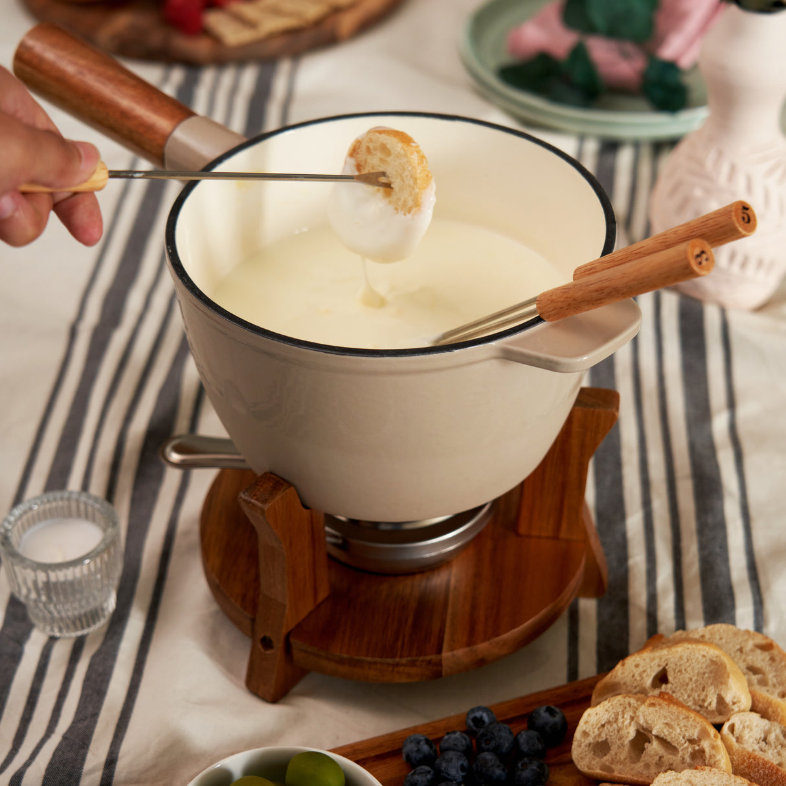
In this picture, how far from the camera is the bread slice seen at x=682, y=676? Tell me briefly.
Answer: From the viewpoint of this photo, the bread slice seen at x=682, y=676 is 0.674 m away.
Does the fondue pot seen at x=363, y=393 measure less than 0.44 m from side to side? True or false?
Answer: True
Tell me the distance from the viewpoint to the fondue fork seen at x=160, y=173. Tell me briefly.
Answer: The fondue fork seen at x=160, y=173 has a depth from the camera of 0.642 m.
